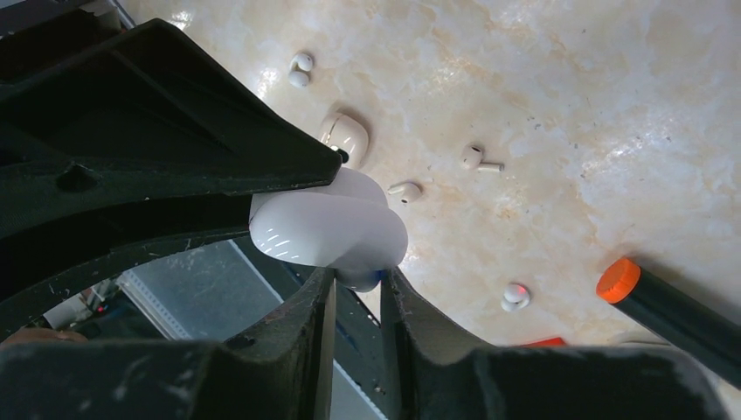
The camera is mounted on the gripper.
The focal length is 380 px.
- In which lateral direction, left or right, does the white stemmed earbud at column 472, row 157 sit relative to the gripper?
- right
- How much farther forward along the gripper's axis is the white stemmed earbud at column 472, row 157 than the fingertips in centimeters? Round it.
- 13 centimetres
